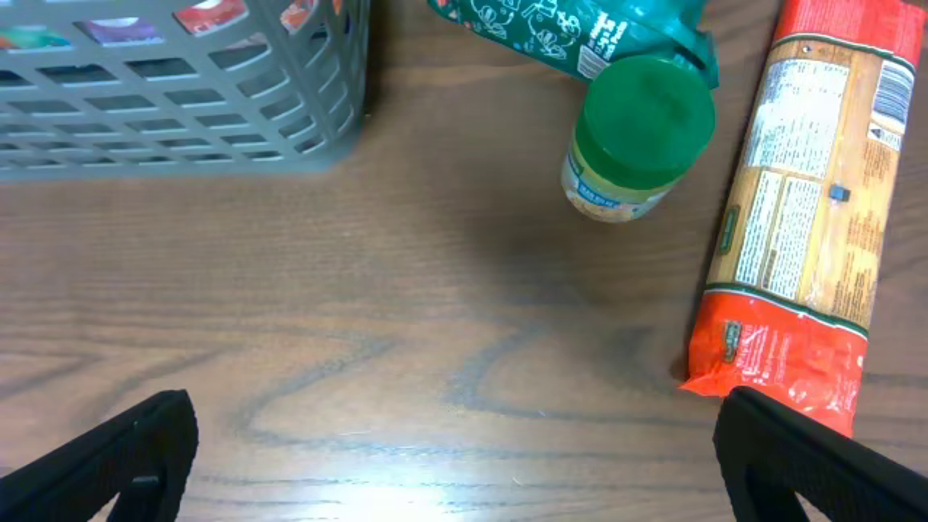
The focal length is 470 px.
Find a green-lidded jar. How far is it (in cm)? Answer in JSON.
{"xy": [645, 123], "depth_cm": 23.3}
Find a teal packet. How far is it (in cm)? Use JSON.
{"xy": [577, 35], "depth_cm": 28.4}
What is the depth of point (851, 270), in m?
0.26
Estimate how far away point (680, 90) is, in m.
0.24
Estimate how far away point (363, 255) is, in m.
0.31
